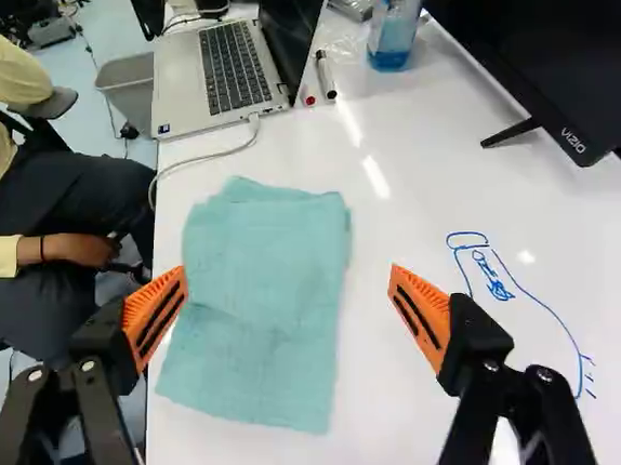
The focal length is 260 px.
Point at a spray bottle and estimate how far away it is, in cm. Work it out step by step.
Location: (394, 11)
Edge pixels: (376, 3), (419, 11)
Apparent size = sqrt((419 - 376)^2 + (11 - 3)^2) = 44 px
True size: about 6.4 cm
Depth = focal length * true size / apparent size = 260 * 6.4 / 44 = 37.8 cm
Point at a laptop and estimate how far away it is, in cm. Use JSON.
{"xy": [226, 69], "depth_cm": 46.6}
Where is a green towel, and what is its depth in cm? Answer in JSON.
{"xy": [259, 308], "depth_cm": 25.1}
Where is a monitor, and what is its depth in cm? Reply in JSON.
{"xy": [545, 34], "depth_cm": 26.5}
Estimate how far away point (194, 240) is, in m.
0.296
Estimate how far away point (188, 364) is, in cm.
23.7
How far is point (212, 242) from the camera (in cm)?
29.1
